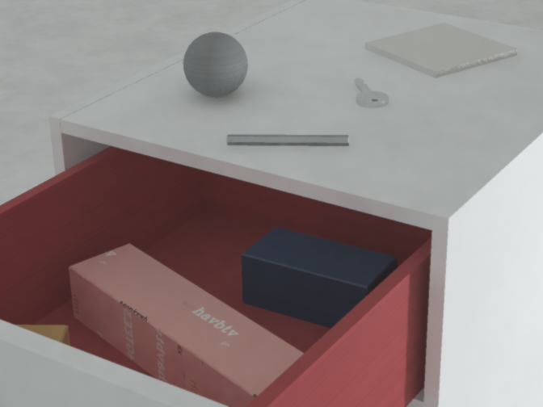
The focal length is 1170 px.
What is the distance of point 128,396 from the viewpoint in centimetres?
49.5

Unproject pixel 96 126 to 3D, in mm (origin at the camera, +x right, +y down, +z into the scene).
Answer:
(-107, -47, 721)

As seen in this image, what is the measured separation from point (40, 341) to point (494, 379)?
12.62 inches

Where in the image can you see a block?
(310, 275)

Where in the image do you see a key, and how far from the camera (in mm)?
[369,96], 748 mm

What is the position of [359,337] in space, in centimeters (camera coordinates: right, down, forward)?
(4.4, 6.6, 57.9)

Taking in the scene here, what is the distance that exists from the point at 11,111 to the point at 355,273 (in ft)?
3.672

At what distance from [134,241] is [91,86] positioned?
1.048m

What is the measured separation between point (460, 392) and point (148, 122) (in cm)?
24.9

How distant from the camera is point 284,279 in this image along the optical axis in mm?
725

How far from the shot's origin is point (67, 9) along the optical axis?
217.9 cm

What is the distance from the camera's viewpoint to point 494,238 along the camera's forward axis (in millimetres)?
667

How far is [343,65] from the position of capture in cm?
81.1

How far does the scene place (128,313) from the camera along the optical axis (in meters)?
0.679

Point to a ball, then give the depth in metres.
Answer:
[215,64], 0.735 metres

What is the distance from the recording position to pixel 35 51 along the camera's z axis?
196.7 centimetres

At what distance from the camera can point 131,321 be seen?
679 millimetres
